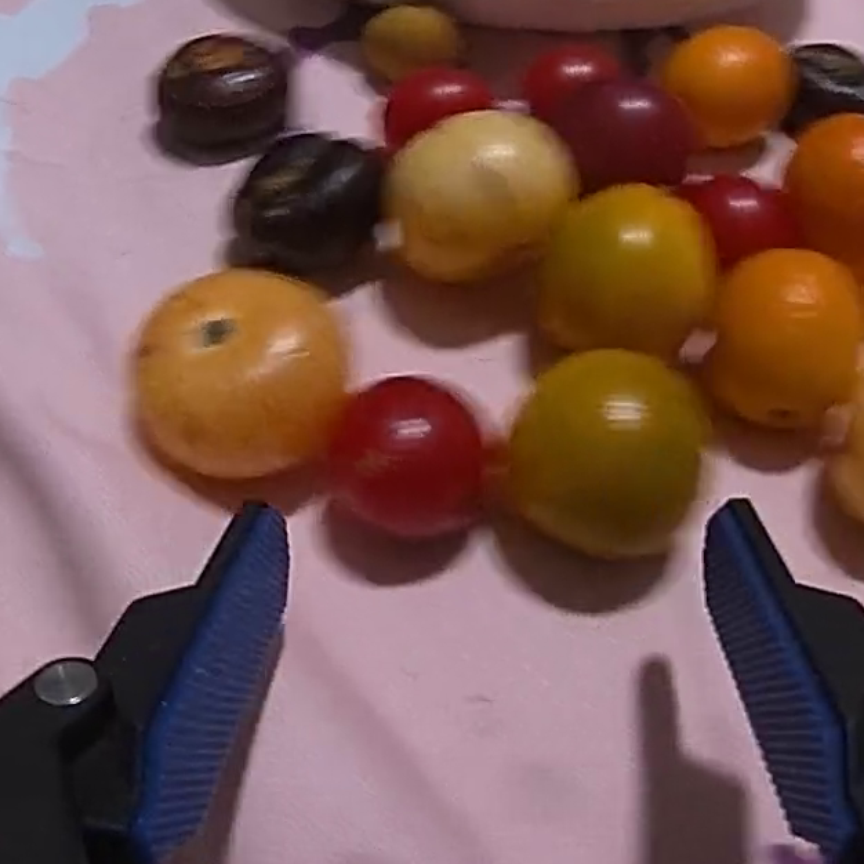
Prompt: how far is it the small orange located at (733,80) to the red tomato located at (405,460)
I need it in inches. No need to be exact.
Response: 6 inches

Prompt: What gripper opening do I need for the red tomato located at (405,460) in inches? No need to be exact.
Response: 1 inch

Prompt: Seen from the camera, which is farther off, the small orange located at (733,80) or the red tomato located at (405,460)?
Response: the small orange

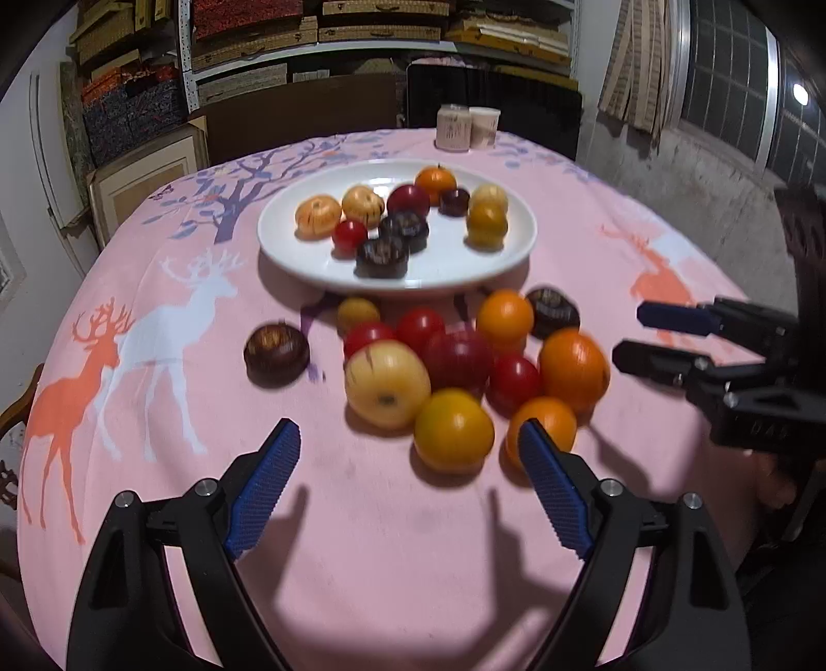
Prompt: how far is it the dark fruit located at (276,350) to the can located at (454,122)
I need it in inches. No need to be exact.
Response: 21 inches

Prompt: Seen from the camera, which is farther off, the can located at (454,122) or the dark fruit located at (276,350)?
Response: the can

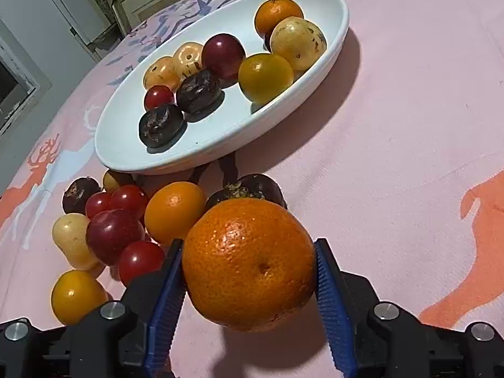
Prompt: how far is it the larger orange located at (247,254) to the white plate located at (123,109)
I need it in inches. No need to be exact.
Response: 11 inches

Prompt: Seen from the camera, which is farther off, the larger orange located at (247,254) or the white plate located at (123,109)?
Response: the white plate

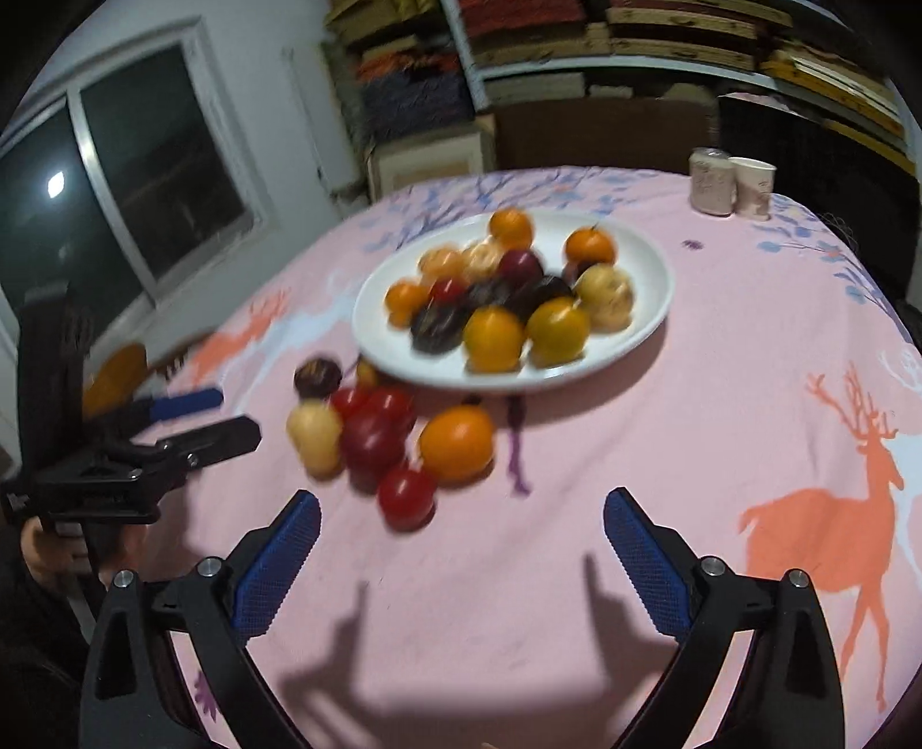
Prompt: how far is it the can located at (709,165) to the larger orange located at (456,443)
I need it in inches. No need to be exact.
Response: 19 inches

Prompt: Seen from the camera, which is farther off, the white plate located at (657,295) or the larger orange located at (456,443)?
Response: the white plate

